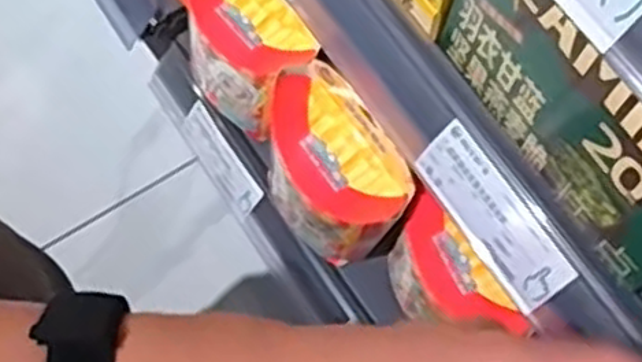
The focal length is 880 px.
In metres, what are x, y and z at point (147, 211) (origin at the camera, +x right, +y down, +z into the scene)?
(-0.164, 0.029, 0.834)

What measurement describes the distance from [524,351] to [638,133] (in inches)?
3.79

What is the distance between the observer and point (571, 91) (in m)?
0.347

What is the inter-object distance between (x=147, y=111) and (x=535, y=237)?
1.730 ft

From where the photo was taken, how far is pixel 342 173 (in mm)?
563

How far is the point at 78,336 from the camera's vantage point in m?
0.277

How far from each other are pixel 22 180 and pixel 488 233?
55.8cm

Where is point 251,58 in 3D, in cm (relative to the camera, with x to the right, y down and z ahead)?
(-4.7, -8.3, 59.2)

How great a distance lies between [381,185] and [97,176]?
37.6 cm

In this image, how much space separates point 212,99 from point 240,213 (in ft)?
0.306

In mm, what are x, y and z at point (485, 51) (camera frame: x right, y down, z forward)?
(74, -59, 394)

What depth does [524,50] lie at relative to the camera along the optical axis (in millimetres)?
365

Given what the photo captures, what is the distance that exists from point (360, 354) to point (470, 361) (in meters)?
0.037

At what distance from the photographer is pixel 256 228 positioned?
678 millimetres

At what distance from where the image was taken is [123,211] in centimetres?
83.5

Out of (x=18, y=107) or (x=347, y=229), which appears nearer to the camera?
(x=347, y=229)

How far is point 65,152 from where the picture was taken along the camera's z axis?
85.6 centimetres

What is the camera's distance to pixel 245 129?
25.66 inches

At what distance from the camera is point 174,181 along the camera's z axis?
836 millimetres
